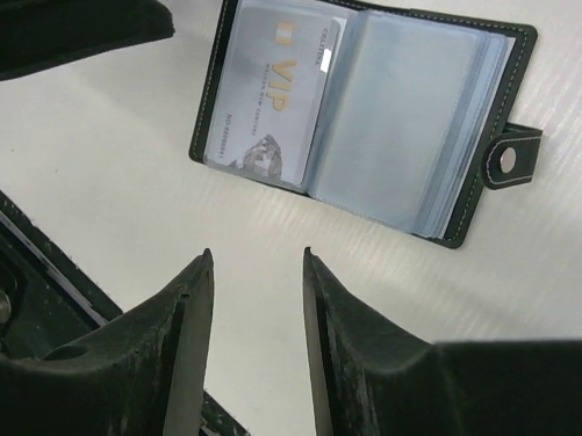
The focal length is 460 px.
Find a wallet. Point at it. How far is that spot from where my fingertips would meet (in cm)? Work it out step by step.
Where the fingertips would meet: pixel (257, 266), depth ≈ 14.9 cm
Wallet: pixel (369, 110), depth ≈ 22.5 cm
Ahead = object depth − fingertip depth = 22.5 − 14.9 = 7.6 cm
Right of the fingertips ≈ 5.2 cm
Down from the fingertips ≈ -6.7 cm
Total distance = √(ahead² + right² + down²) = √(7.6² + 5.2² + (-6.7)²) = 11.4 cm
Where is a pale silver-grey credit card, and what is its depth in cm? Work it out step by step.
Position in the image: (281, 44)
Edge pixels: (250, 176), (291, 5)
Size in pixels = √((291 − 250)² + (176 − 5)²) = 176 px
True size ≈ 9.5 cm
Depth = focal length × true size ÷ size in pixels = 460 × 9.5 ÷ 176 = 24.8 cm
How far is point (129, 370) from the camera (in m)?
0.07
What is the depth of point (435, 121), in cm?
21.2
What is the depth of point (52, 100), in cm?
35.5
